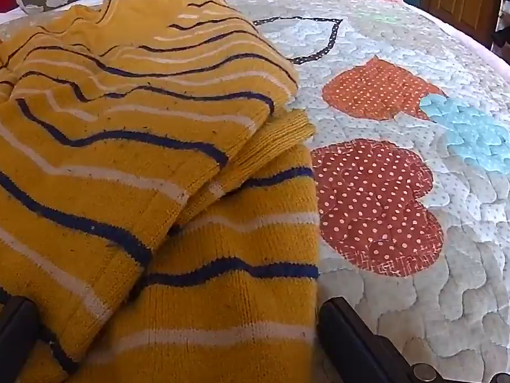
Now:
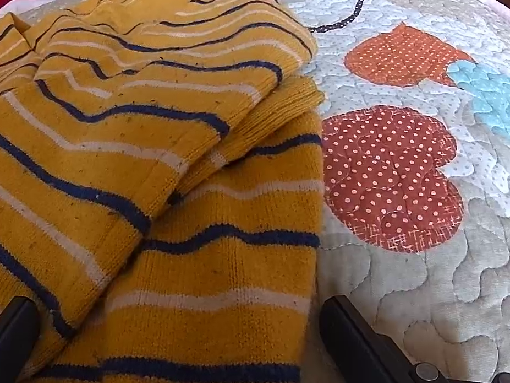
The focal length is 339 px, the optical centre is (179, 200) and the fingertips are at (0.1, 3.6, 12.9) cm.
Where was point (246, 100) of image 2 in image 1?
[243, 131]
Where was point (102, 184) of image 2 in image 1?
[96, 214]
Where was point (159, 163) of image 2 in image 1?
[159, 193]
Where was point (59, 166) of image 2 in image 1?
[45, 192]
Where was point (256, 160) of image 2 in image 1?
[251, 191]
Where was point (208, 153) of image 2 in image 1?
[207, 183]
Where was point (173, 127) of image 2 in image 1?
[169, 155]
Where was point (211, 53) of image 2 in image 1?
[198, 81]
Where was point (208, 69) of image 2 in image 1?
[198, 98]
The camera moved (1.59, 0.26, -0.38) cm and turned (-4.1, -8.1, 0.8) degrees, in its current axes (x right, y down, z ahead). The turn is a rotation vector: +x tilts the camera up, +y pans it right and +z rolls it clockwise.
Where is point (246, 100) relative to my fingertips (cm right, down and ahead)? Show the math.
Same point in image 1: (243, 131)
Lens distortion: small
Corrected for the turn = (243, 131) rotated by (4.1, 8.1, -0.8) degrees = (295, 101)
Disparity in x = 295 - 246 = 49 px
Pixels from centre = 295 - 179 = 116 px
Depth = (focal length * move right - pixels from centre * move ahead) / disparity = (339 * 1.59 - 116 * (-0.38)) / 49 = (539.01 - (-44.08)) / 49 = 583.09 / 49 = 11.9 cm
Right of the camera: about 2.4 cm
Down from the camera: about -3.7 cm
From the fingertips = (right, down, depth) - fingertips = (2.4, -3.7, 11.9) - (0.1, 3.6, 12.9) = (2.3, -7.3, -1.0) cm
Between the fingers? no
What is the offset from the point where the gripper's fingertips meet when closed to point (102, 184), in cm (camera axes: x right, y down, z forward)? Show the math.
Same point in image 1: (96, 214)
Lens distortion: small
Corrected for the turn = (96, 214) rotated by (4.1, 8.1, -0.8) degrees = (145, 190)
Disparity in x = 145 - 102 = 43 px
Pixels from centre = 145 - 179 = -34 px
Depth = (focal length * move right - pixels from centre * move ahead) / disparity = (339 * 1.59 - (-34) * (-0.38)) / 43 = (539.01 - 12.92) / 43 = 526.09 / 43 = 12.2 cm
Right of the camera = (x - centre x) * depth / focal length = (102 - 179) * 12.2 / 339 = -2.8 cm
Down from the camera = (y - centre y) * depth / focal length = (184 - 200) * 12.2 / 339 = -0.6 cm
From the fingertips = (right, down, depth) - fingertips = (-2.8, -0.6, 12.2) - (0.1, 3.6, 12.9) = (-2.9, -4.2, -0.7) cm
Between the fingers? no
